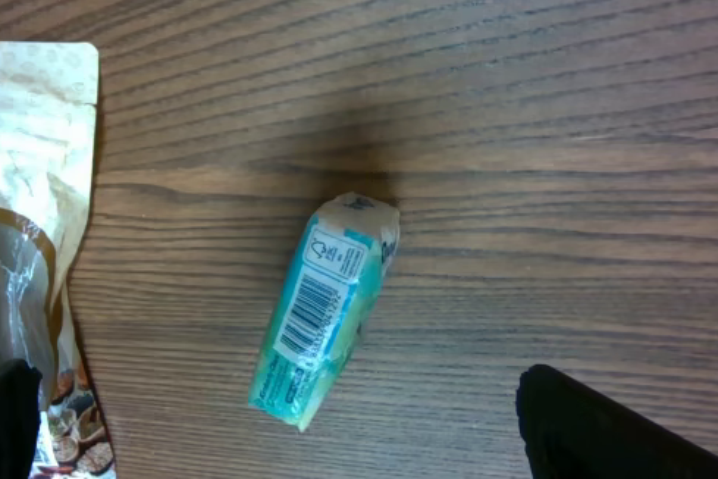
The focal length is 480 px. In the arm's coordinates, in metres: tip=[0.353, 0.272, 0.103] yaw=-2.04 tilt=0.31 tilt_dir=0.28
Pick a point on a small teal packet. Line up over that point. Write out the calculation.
Small teal packet: at (348, 243)
Going straight down, the gripper lands at: (327, 293)
Gap right in the image ~ 0.006 m
Gap up in the image ~ 0.015 m
Image right, in the arm's axes = (cos(yaw), sin(yaw)) = (cos(-2.04), sin(-2.04)) = (-0.452, -0.892)
Image up, in the arm's axes = (-sin(yaw), cos(yaw)) = (0.892, -0.452)
Move = gap right * image right + gap up * image up = 0.006 * (-0.452, -0.892) + 0.015 * (0.892, -0.452) = (0.011, -0.012) m
Goal = tip + move = (0.353, 0.272) + (0.011, -0.012) = (0.364, 0.260) m
Distance to move = sqrt(0.011**2 + (-0.012)**2) = 0.016 m
Lined up to begin with (within 0.02 m)? 0.016 < 0.02, so yes
